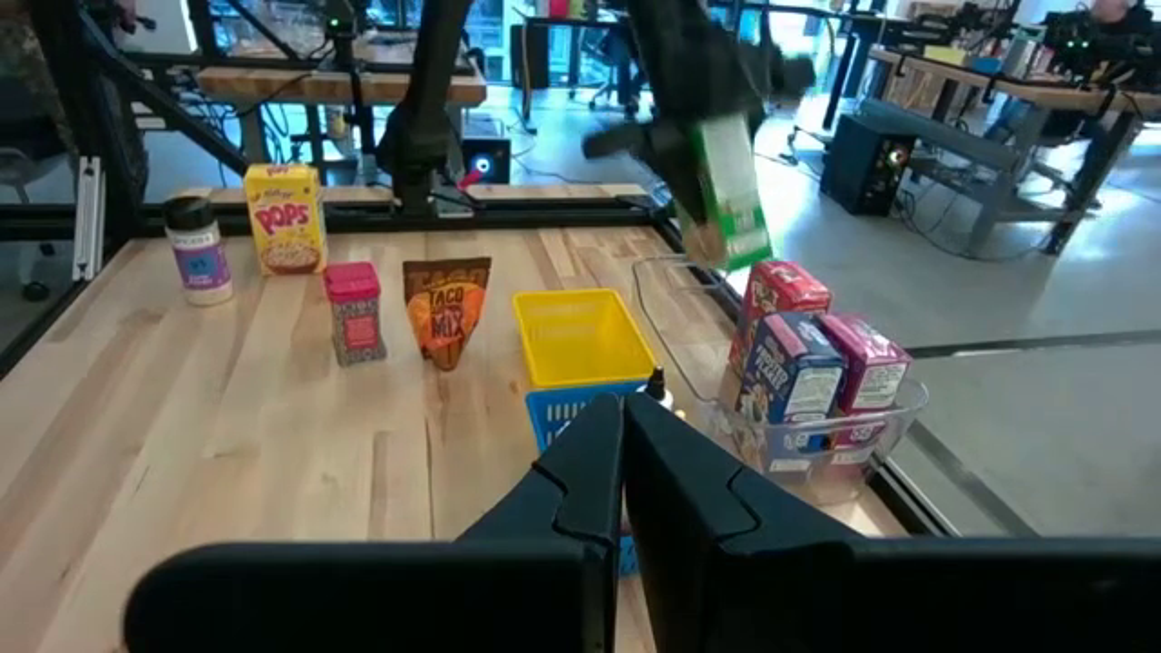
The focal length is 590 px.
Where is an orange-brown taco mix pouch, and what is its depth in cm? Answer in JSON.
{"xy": [445, 283], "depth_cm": 54.5}
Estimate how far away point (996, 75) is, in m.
2.633
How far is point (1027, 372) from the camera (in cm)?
218.4
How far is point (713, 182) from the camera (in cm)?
44.4
